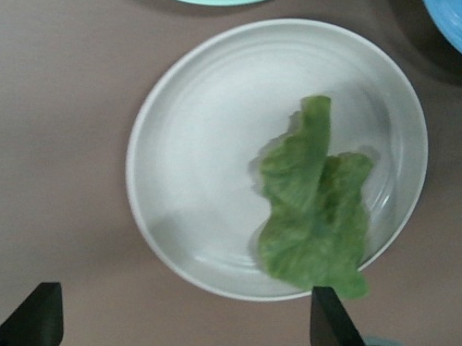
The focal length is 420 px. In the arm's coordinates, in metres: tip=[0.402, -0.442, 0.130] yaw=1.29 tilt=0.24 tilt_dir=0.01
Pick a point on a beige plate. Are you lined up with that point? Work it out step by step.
Beige plate: pixel (190, 164)
Going straight down, the gripper lands at: (184, 177)
Error right in the image ≈ 0.004 m
Error up in the image ≈ 0.009 m
Image right, in the arm's axes = (cos(yaw), sin(yaw)) = (cos(1.29), sin(1.29)) = (0.277, 0.961)
Image up, in the arm's axes = (-sin(yaw), cos(yaw)) = (-0.961, 0.277)
Move = error right × image right + error up × image up = 0.004 × (0.277, 0.961) + 0.009 × (-0.961, 0.277) = (-0.008, 0.006) m
Goal = tip + move = (0.402, -0.442) + (-0.008, 0.006) = (0.394, -0.436) m
Length of the move = √((-0.008)² + 0.006²) = 0.010 m
Lined up (within 0.02 m)? 0.010 < 0.02, so yes
